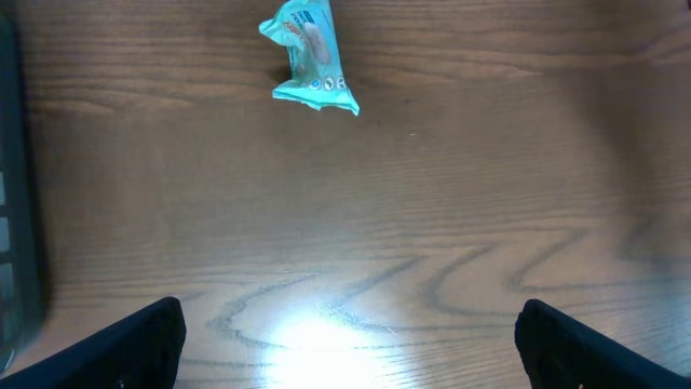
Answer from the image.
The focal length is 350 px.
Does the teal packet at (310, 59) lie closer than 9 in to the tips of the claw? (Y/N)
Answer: N
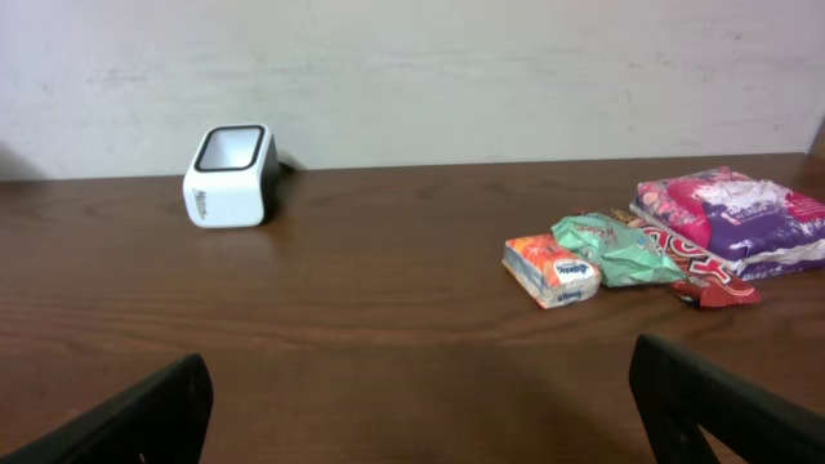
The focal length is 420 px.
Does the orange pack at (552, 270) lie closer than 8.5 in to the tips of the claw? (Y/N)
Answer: N
